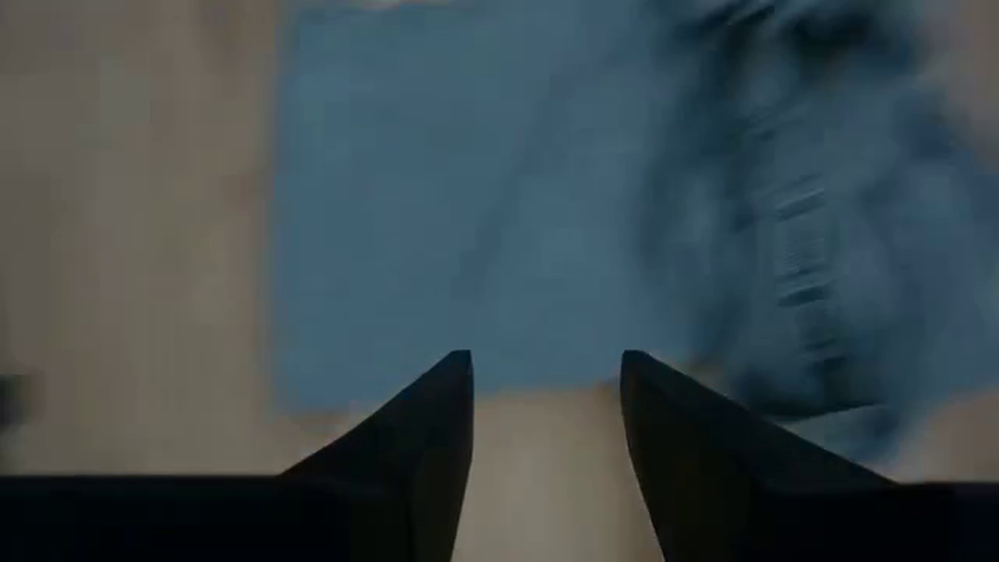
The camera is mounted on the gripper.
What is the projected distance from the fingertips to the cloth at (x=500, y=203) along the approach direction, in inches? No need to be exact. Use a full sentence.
Along the gripper's pointing direction, the cloth at (x=500, y=203) lies ahead of the fingertips by 6 in.
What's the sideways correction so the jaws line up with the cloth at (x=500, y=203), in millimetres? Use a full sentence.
The off-center distance of the cloth at (x=500, y=203) from the gripper centerline is 12 mm left.
